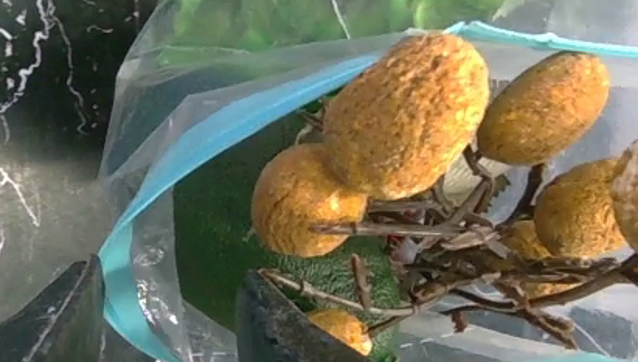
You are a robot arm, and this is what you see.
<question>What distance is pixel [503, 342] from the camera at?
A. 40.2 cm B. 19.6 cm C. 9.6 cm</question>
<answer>B.</answer>
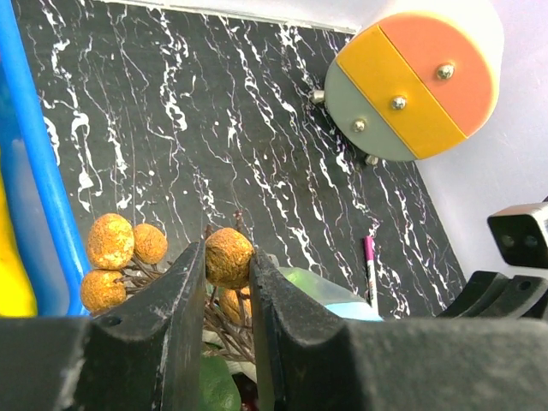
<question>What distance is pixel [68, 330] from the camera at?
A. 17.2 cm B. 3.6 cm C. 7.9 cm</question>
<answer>B.</answer>
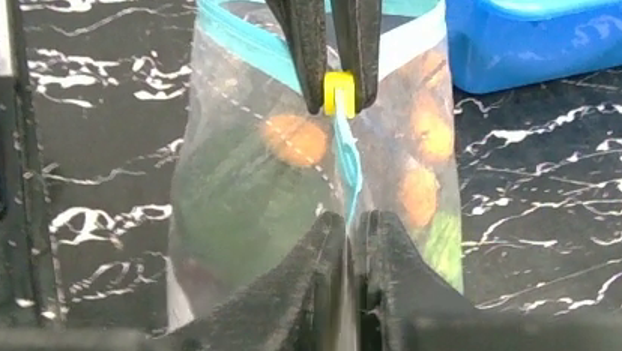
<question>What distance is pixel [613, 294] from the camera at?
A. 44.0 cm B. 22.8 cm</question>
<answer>A.</answer>
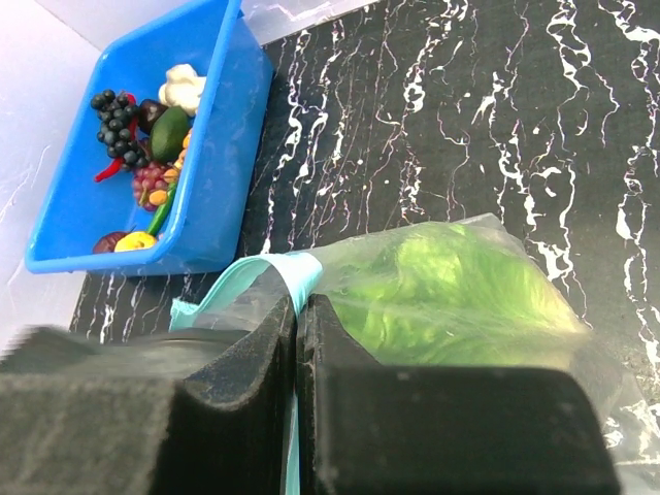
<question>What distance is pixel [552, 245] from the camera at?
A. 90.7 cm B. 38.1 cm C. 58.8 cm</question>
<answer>B.</answer>
